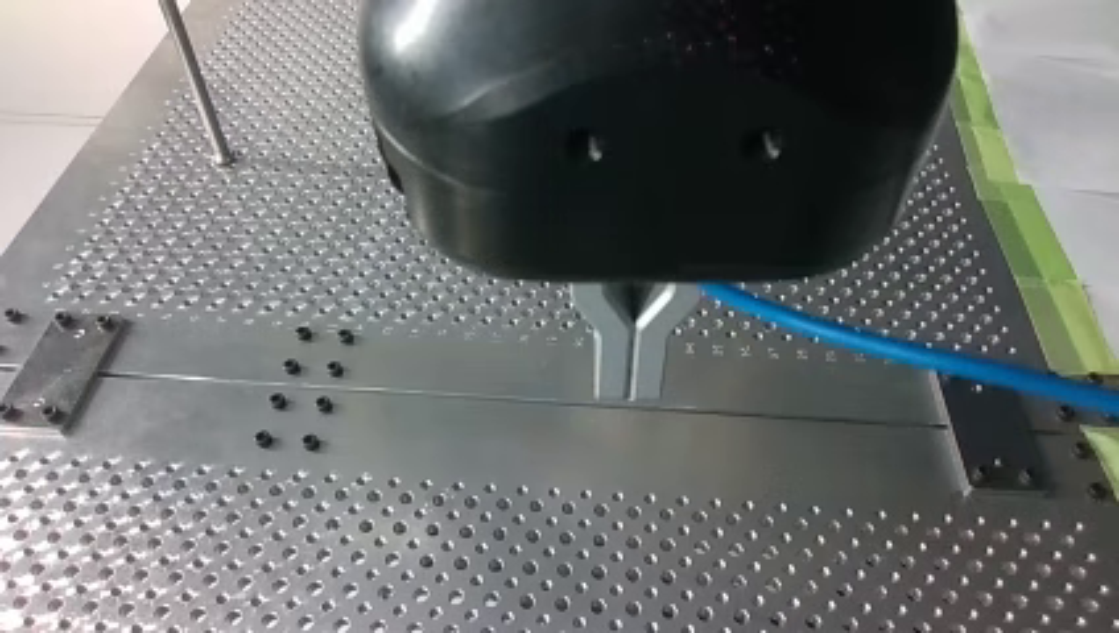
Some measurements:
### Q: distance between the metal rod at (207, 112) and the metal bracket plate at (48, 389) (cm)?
around 25.9 centimeters

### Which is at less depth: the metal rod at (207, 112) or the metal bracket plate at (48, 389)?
the metal bracket plate

